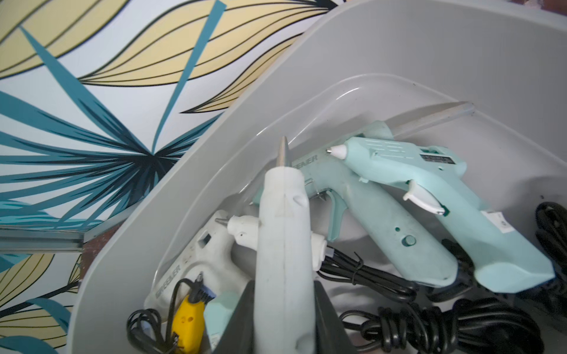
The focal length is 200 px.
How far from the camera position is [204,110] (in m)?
0.264

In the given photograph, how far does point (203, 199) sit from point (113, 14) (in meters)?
0.181

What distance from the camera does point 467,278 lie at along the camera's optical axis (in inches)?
5.19

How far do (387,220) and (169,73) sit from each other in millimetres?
252

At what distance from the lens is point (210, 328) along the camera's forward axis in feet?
0.581

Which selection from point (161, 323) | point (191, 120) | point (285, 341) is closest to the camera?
point (285, 341)

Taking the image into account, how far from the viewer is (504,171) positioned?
174 mm

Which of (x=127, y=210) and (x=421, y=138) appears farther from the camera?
(x=127, y=210)

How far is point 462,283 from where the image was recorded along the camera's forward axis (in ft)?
0.447

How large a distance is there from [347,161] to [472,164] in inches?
4.79

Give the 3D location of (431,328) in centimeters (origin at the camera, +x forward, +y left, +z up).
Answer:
(14.5, -10.9, -10.5)

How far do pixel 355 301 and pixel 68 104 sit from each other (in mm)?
347

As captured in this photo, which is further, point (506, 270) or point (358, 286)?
point (358, 286)

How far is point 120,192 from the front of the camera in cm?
35.4

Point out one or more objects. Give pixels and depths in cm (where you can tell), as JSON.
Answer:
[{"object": "white glue gun", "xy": [284, 232]}, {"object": "yellow plug", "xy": [187, 321], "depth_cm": 20.8}, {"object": "storage box", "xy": [276, 92], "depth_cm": 21.7}]

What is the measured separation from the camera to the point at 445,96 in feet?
0.664

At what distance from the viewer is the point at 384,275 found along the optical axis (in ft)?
0.529

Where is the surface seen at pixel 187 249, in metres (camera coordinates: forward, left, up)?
(0.236, 0.114, -0.082)
